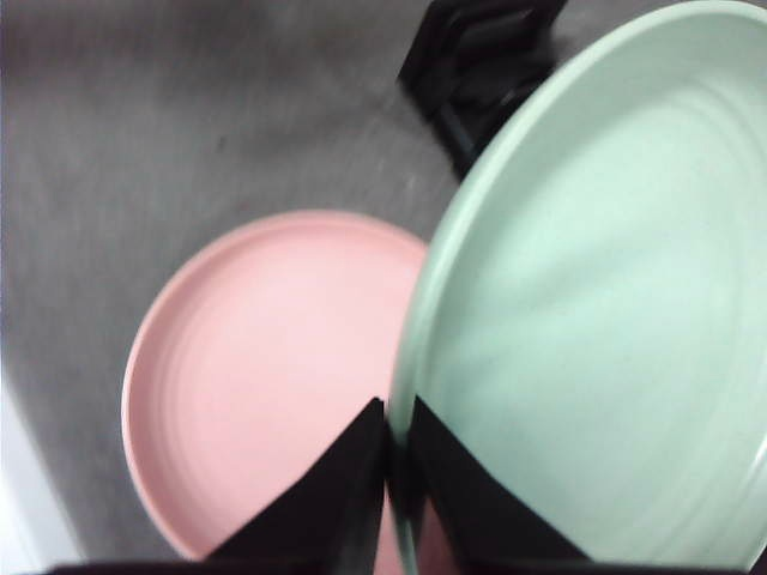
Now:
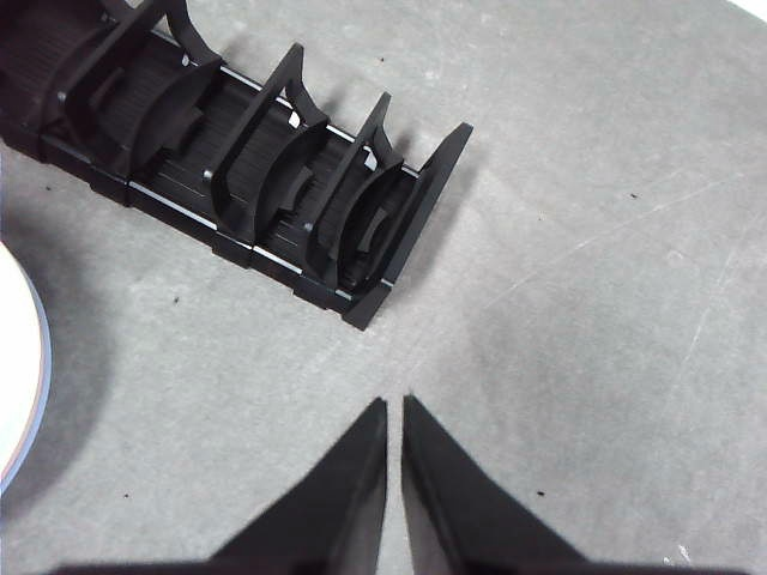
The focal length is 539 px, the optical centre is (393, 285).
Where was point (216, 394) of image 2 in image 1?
hidden
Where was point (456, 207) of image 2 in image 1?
hidden
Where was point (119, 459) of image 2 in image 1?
out of view
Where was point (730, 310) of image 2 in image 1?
out of view
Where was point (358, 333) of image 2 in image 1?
hidden
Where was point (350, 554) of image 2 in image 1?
on the gripper
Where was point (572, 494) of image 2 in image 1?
out of view
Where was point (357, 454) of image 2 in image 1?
on the gripper
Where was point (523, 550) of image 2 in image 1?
on the gripper
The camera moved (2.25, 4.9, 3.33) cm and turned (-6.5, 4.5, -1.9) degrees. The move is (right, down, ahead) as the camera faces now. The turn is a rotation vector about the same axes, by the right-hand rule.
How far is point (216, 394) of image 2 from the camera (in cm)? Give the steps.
Same point in image 1: hidden, so can't triangulate
Estimated depth ≈ 28.4 cm
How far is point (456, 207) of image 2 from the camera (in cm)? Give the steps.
Same point in image 1: hidden, so can't triangulate
Estimated depth ≈ 33.9 cm
